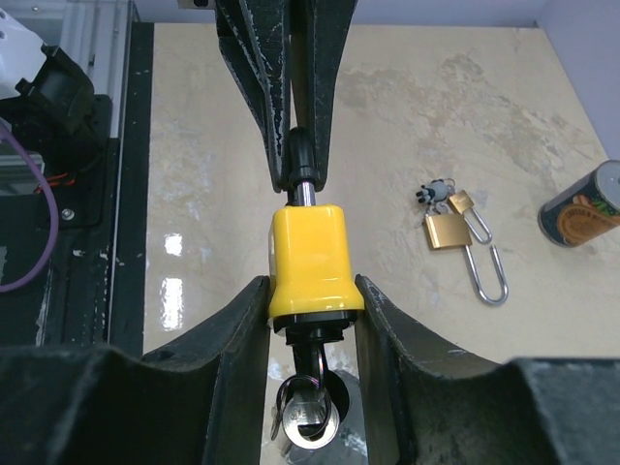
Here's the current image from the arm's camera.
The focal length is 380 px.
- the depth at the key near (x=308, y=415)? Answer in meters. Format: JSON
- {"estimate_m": 0.116}
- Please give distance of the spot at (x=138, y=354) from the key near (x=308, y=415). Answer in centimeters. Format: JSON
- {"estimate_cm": 36.1}
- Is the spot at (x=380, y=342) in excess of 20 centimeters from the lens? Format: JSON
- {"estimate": false}
